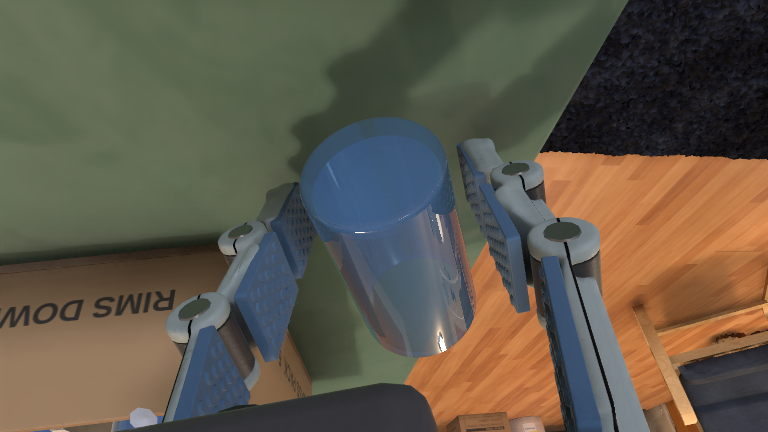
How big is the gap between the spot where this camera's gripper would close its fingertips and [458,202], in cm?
6.7

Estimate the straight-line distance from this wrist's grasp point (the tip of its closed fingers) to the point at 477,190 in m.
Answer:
0.036

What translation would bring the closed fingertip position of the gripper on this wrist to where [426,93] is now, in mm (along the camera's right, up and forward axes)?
(16, 43, 0)

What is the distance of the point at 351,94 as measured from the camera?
169 mm

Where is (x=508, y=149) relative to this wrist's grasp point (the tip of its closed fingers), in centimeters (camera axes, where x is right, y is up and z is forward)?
(5.3, 2.7, 3.0)

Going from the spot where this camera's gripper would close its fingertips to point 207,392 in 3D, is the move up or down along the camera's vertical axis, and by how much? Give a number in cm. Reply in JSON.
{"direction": "down", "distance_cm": 3.8}

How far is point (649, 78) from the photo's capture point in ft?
3.937

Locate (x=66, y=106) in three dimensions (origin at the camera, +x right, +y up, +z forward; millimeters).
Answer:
(-106, 37, 160)

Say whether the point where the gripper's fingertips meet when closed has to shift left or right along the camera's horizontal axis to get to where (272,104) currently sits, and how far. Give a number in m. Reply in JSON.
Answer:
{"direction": "left", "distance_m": 0.039}

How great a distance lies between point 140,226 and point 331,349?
187 millimetres

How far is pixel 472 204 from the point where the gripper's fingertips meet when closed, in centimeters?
3.3

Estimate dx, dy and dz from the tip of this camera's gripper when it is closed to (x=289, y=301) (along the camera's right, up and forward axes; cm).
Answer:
(-3.0, -2.8, -2.0)

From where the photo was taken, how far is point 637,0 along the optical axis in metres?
1.018

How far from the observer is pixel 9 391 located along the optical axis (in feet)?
0.630

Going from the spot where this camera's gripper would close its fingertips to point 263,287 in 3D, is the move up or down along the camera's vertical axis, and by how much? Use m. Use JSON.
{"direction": "down", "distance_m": 0.021}

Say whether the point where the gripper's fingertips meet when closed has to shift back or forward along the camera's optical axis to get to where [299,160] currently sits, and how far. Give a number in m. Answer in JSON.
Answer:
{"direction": "forward", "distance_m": 0.021}

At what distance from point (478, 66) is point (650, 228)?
1925 millimetres

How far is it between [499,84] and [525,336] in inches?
103.77

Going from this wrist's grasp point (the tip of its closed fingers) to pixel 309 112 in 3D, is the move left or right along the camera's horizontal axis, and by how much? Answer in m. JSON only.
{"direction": "left", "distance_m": 0.027}

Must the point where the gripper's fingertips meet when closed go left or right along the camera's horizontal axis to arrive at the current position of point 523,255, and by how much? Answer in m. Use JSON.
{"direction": "right", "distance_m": 0.038}
